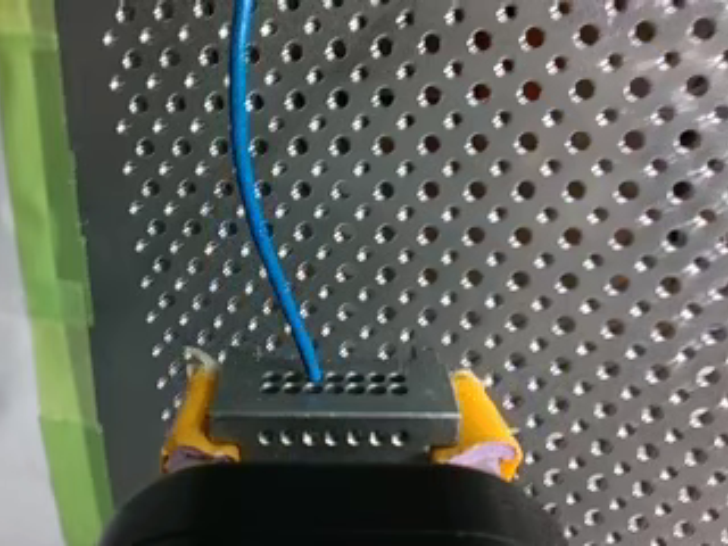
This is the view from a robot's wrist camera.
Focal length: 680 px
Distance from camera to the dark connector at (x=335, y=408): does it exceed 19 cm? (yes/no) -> No.
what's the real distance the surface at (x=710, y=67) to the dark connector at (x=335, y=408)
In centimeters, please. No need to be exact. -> 23 cm.
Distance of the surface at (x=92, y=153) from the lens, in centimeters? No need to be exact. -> 34 cm.
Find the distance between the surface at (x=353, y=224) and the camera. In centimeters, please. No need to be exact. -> 32 cm.
